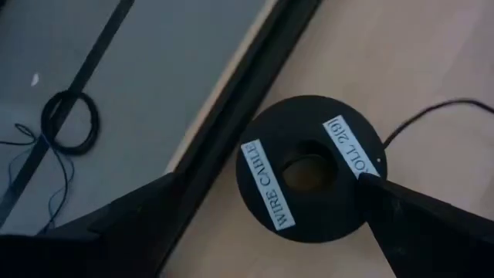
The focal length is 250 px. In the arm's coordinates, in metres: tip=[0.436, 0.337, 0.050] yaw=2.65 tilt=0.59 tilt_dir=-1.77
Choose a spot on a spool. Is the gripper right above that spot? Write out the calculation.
Spool: pixel (309, 170)
Spot straight below the gripper: (272, 185)
Gap right in the image ≈ 0.017 m
Gap up in the image ≈ 0.008 m
Image right, in the arm's axes = (cos(yaw), sin(yaw)) = (cos(2.65), sin(2.65)) = (-0.882, 0.472)
Image up, in the arm's axes = (-sin(yaw), cos(yaw)) = (-0.472, -0.882)
Move = gap right · image right + gap up · image up = 0.017 · (-0.882, 0.472) + 0.008 · (-0.472, -0.882) = (-0.019, 0.001) m
New position = tip + move = (0.436, 0.337) + (-0.019, 0.001) = (0.417, 0.338) m
Length of the move = √((-0.019)² + 0.001²) = 0.019 m
Lined up (within 0.02 m)? 0.019 < 0.02, so yes
